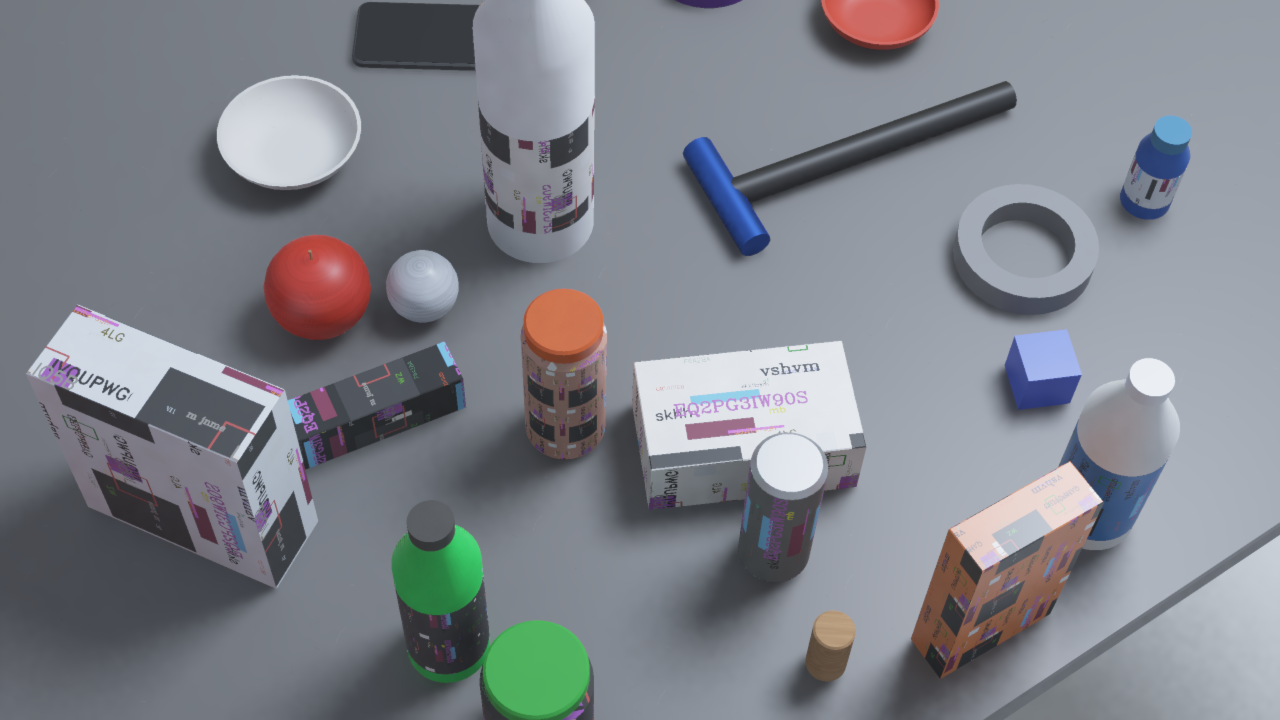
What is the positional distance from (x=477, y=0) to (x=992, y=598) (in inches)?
29.46

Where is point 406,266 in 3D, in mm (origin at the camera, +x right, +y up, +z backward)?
(-181, 72, -1458)

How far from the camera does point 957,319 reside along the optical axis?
4.954ft

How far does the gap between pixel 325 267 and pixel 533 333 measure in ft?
0.686

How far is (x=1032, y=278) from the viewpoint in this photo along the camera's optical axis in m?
1.504

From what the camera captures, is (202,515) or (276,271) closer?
(202,515)

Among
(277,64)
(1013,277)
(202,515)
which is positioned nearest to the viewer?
(202,515)

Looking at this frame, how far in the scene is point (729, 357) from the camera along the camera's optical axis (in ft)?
4.633

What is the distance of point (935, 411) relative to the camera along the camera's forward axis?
57.59 inches

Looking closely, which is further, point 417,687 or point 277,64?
point 277,64

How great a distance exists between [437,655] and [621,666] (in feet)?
0.446

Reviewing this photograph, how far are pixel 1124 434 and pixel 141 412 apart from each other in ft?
2.158

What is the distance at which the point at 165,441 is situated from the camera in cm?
123.4

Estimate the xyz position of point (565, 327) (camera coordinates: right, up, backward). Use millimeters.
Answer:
(-52, 23, -1318)

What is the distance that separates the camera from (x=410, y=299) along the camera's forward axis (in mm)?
1455

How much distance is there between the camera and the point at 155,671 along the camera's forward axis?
1331 mm

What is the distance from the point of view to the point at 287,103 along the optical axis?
5.247 feet

